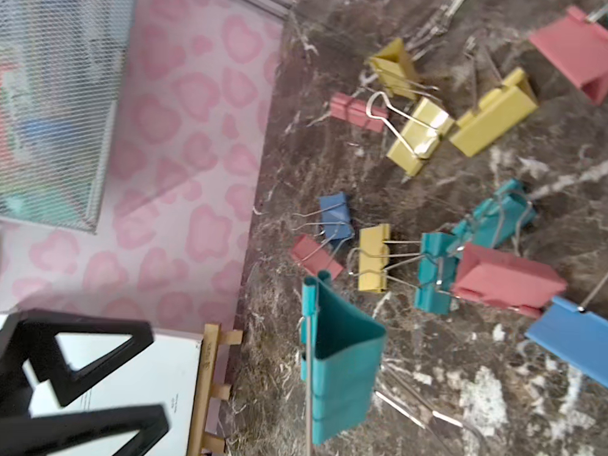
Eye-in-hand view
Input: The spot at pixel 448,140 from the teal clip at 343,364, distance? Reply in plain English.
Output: It comes to 24.0 centimeters.
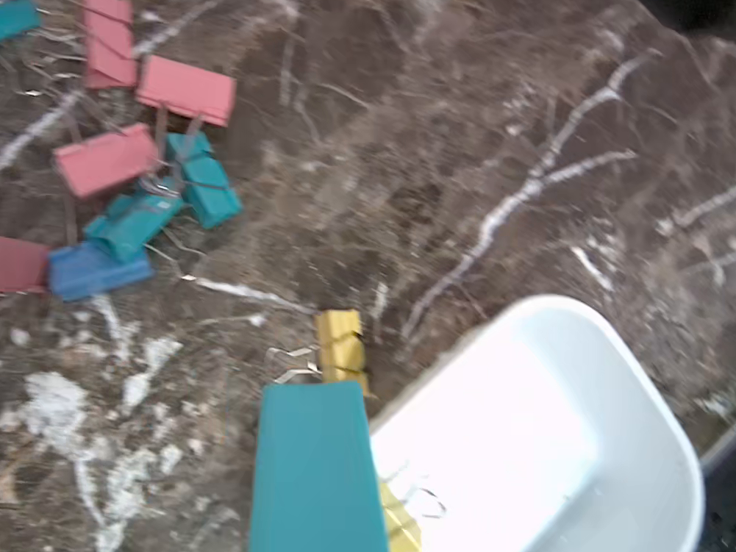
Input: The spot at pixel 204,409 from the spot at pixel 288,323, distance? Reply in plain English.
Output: It comes to 6.9 centimeters.
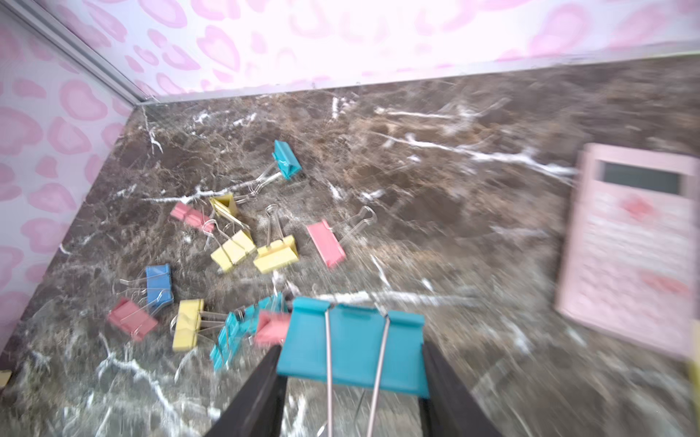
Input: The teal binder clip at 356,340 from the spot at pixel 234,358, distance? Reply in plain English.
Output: It comes to 25.7 centimeters.
